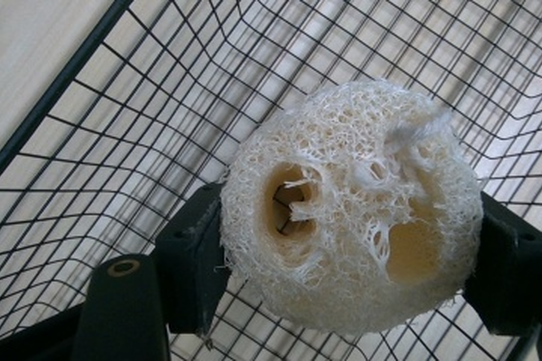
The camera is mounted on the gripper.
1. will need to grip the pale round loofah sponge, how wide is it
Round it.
0.06 m.
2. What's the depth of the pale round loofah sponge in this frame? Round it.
0.07 m.
